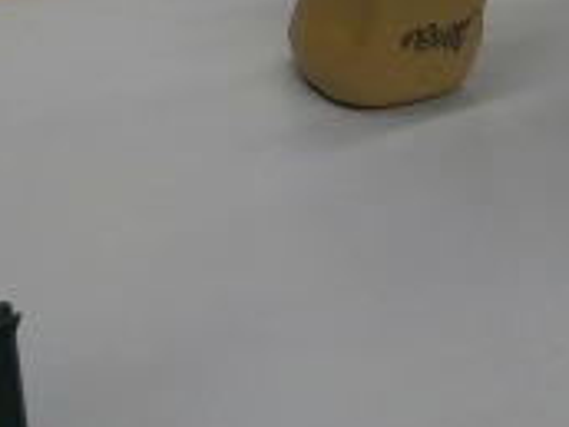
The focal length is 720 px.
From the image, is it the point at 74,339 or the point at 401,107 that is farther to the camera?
the point at 401,107

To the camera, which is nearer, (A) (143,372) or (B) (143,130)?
(A) (143,372)

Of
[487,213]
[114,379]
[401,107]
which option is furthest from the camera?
[401,107]

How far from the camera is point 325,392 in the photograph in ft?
0.63

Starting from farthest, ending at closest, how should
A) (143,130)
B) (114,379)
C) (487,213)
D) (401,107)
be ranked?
1. (401,107)
2. (143,130)
3. (487,213)
4. (114,379)

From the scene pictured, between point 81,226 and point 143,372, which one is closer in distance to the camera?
point 143,372

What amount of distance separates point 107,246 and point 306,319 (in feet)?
0.23

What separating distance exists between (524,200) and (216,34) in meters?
0.18

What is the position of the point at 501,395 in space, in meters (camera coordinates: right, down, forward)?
(0.061, 0.051, 0.197)

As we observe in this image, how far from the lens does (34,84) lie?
0.31m

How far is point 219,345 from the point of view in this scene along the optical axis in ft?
0.67

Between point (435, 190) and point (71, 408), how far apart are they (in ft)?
0.51

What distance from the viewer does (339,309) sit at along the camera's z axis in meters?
0.22

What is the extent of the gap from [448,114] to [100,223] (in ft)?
0.53

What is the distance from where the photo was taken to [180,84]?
0.32 m

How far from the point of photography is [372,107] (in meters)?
0.32

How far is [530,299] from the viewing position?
0.23 metres

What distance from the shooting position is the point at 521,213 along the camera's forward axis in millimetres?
266

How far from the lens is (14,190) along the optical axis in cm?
25.4

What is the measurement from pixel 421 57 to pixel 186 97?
0.328 feet

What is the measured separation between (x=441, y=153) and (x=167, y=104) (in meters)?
0.12

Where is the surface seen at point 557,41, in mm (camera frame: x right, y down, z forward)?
(147, -92, 393)

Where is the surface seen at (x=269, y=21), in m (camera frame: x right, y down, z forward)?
(-0.007, -0.098, 0.381)
